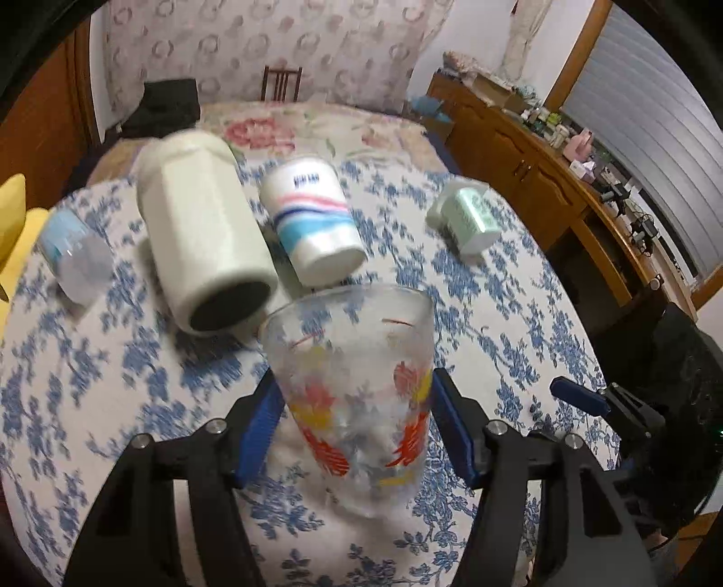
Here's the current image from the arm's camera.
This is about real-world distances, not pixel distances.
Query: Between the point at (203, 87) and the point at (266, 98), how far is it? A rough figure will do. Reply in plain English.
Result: approx 459 mm
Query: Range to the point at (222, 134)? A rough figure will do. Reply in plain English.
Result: I'd estimate 772 mm.
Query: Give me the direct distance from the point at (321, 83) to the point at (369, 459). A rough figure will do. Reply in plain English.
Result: Around 2054 mm, point to point.
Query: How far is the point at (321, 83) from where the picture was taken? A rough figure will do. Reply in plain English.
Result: I'd estimate 1446 mm.
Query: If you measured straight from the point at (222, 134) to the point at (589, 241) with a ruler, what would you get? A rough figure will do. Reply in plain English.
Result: Around 1503 mm, point to point.
